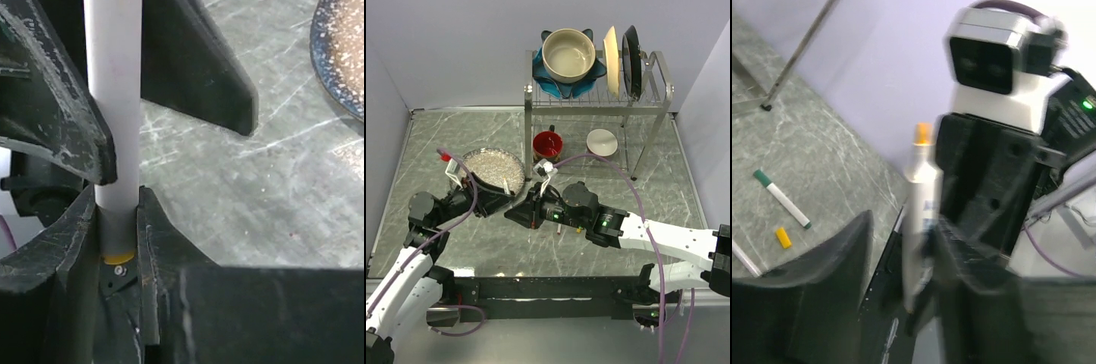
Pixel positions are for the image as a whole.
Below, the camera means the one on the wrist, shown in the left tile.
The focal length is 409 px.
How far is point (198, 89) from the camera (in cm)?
12.0
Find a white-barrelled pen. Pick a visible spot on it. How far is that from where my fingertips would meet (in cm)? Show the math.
Where the fingertips would meet: at (118, 196), depth ≈ 14.9 cm
White-barrelled pen: at (113, 76), depth ≈ 10.2 cm
Forward = object depth - fingertip depth = 10.2 - 14.9 = -4.7 cm
Right of the fingertips ≈ 0.0 cm
Down from the fingertips ≈ -3.6 cm
Distance = √(forward² + right² + down²) = √((-4.7)² + 0.0² + (-3.6)²) = 5.9 cm
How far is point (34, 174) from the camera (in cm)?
37.6
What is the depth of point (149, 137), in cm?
51.3
